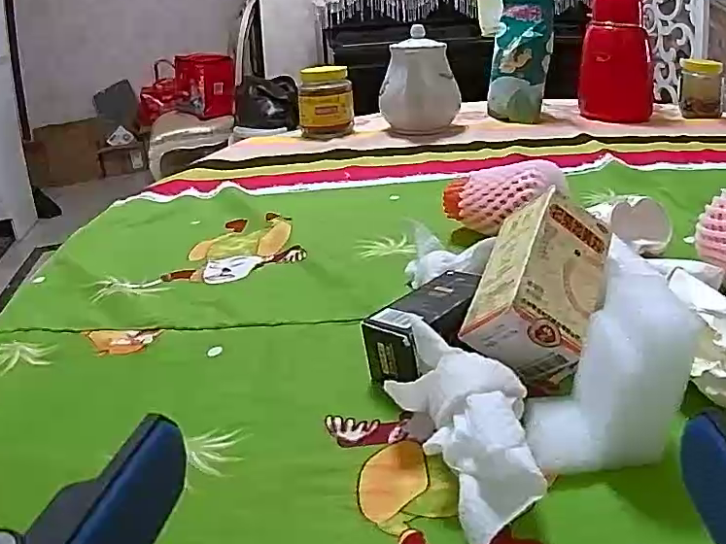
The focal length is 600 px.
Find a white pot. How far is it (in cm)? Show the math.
Position in the image: (417, 101)
Edge pixels: (379, 94), (451, 71)
Span in pixels = √((451 - 379)² + (94 - 71)²) = 76 px
Physical span ≈ 11.6 cm
Depth = focal length · physical span / span in pixels = 600 · 11.6 / 76 = 91.6 cm
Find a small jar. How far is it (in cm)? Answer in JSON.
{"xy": [326, 87], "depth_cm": 90.3}
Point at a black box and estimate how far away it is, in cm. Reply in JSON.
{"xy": [444, 298], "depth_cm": 35.0}
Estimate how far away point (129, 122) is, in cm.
363.6
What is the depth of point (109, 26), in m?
3.37
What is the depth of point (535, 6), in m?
0.92
